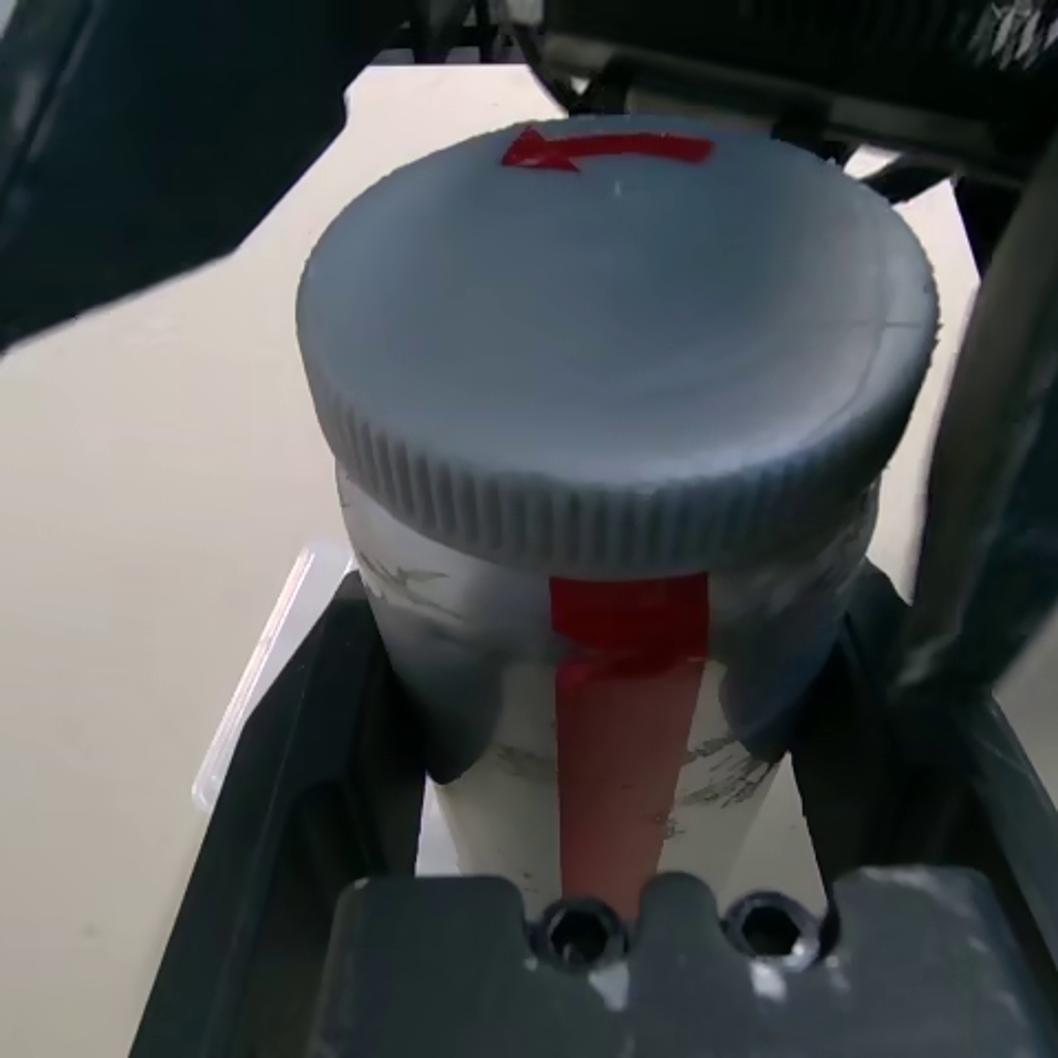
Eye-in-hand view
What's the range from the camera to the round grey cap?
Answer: around 2.6 inches
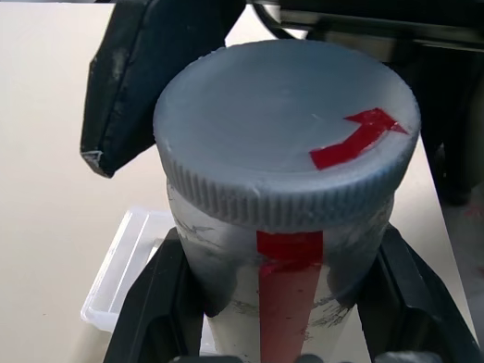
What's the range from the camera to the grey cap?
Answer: around 2.8 inches
